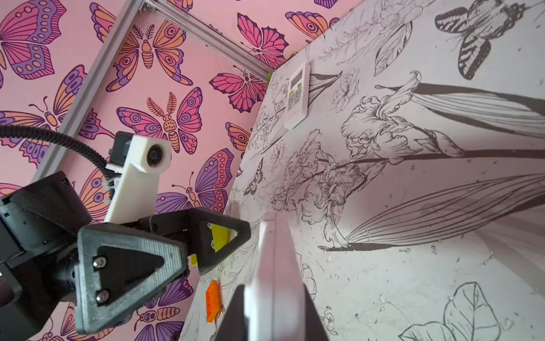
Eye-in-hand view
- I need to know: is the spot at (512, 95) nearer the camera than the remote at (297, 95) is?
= yes
